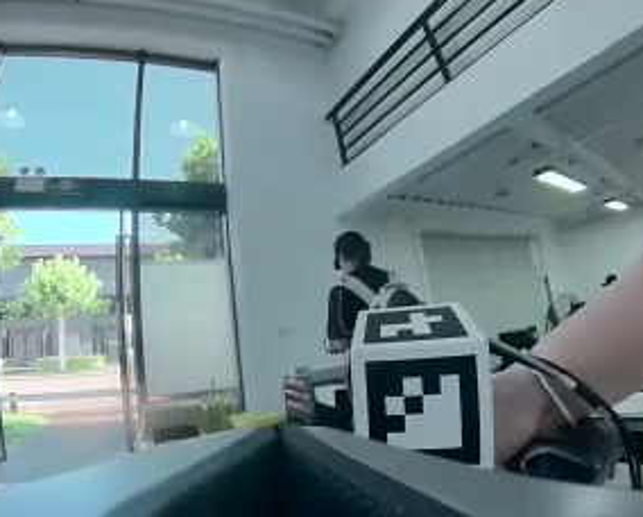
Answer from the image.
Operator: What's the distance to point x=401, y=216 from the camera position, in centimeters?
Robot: About 510.0 cm
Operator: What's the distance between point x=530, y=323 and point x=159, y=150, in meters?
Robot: About 6.877 m
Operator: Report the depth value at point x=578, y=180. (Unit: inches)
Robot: About 157.3 in
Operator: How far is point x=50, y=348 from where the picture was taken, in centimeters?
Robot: About 302.3 cm
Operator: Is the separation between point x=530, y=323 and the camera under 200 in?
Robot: No
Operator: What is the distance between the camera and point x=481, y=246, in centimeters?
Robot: About 587.3 cm
